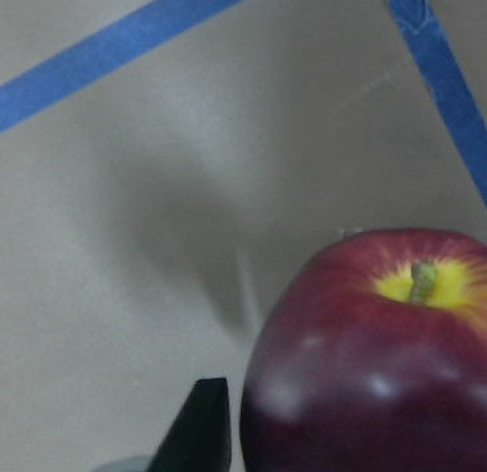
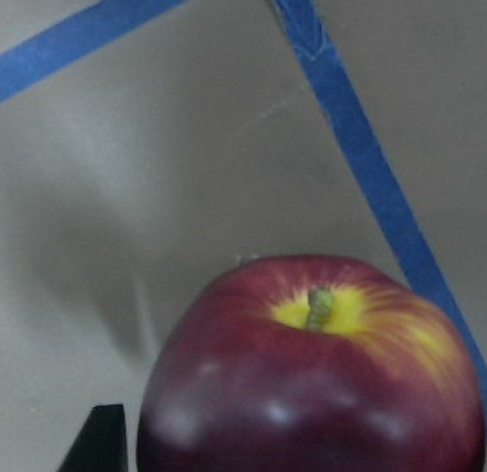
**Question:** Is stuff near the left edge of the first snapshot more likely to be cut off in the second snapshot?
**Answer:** yes

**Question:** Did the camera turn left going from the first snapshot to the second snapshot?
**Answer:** no

